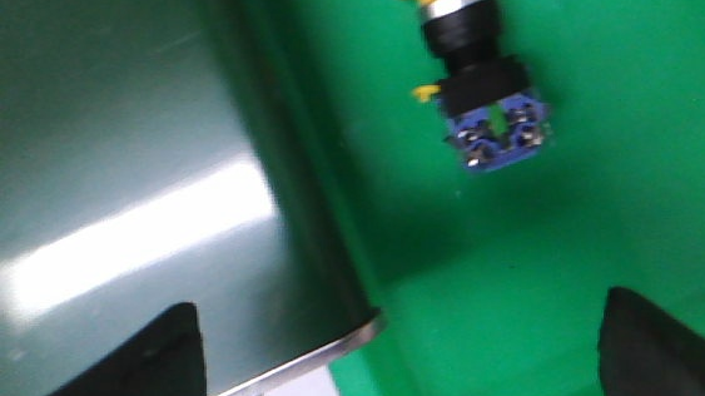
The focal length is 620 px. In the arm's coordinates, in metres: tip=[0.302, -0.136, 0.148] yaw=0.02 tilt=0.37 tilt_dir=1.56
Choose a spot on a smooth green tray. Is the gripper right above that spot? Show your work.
Smooth green tray: at (653, 4)
Going straight down, the gripper lands at: (406, 258)
Gap right in the picture ≈ 0.101 m
Gap up in the picture ≈ 0.100 m
Picture right, in the arm's axes = (cos(yaw), sin(yaw)) = (cos(0.02), sin(0.02)) = (1.000, 0.020)
Picture up, in the arm's axes = (-sin(yaw), cos(yaw)) = (-0.020, 1.000)
Move = gap right × picture right + gap up × picture up = 0.101 × (1.000, 0.020) + 0.100 × (-0.020, 1.000) = (0.099, 0.102) m
New position = tip + move = (0.302, -0.136) + (0.099, 0.102) = (0.401, -0.034) m
Distance to move = √(0.099² + 0.102²) = 0.142 m
Lined up (within 0.02 m)? 0.142 ≥ 0.02, so no
